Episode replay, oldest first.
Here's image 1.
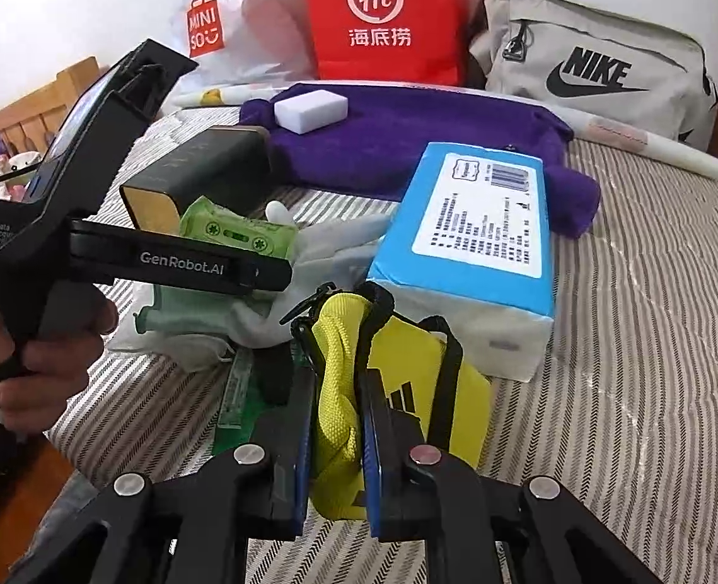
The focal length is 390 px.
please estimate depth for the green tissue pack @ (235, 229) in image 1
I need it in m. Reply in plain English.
0.225 m from the camera.
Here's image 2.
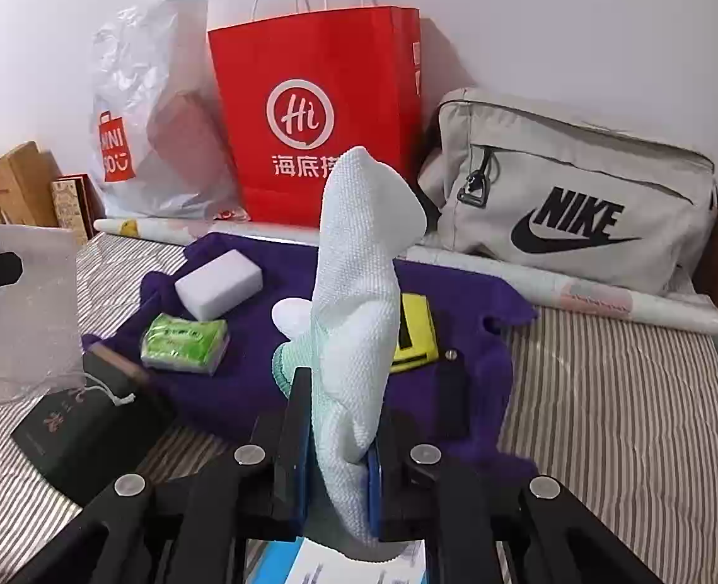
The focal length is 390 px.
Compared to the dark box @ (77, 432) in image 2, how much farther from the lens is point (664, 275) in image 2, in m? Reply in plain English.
It's 0.119 m farther away.
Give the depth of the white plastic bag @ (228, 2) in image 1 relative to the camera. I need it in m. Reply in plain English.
Roughly 0.442 m.
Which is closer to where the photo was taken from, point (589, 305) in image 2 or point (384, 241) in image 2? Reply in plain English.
Point (384, 241) in image 2, by the look of it.
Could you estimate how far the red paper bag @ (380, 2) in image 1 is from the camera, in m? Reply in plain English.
The red paper bag @ (380, 2) in image 1 sits about 0.434 m away.
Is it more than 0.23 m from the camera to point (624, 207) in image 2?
yes
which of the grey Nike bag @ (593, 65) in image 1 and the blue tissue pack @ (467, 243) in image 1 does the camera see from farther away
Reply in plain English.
The more distant is the grey Nike bag.
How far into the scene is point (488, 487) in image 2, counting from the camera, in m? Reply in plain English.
Approximately 0.071 m.
